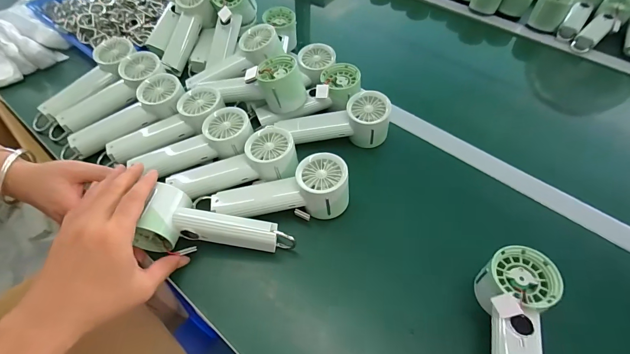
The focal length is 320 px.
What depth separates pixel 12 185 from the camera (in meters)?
0.370

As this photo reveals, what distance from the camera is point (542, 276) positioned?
0.328 meters

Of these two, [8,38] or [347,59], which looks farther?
[347,59]

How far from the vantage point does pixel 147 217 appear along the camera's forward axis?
0.345m

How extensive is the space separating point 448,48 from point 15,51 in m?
1.012

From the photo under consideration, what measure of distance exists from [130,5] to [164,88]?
31.7cm

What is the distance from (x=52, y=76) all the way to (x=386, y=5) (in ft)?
2.902

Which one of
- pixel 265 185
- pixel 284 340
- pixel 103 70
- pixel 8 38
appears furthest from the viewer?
pixel 8 38

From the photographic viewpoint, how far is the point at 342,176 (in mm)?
381

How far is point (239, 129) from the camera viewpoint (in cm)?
42.5

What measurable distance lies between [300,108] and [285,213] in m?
0.177

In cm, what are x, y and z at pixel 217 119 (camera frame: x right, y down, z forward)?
(-13.5, -8.0, 44.4)

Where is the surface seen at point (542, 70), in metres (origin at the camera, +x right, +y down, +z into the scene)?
(0.900, -0.421, 1.263)

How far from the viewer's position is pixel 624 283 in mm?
409

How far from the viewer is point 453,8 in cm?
84.3

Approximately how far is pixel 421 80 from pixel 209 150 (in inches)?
33.79

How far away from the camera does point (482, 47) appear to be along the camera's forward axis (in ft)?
2.809

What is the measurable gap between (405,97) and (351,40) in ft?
0.927

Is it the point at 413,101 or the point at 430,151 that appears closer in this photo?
the point at 430,151

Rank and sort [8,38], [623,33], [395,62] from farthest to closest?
[395,62] → [623,33] → [8,38]

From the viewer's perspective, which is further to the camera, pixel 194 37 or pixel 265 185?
pixel 194 37

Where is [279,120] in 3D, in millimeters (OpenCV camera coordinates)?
(-55, -86, 490)

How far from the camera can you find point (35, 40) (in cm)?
59.2
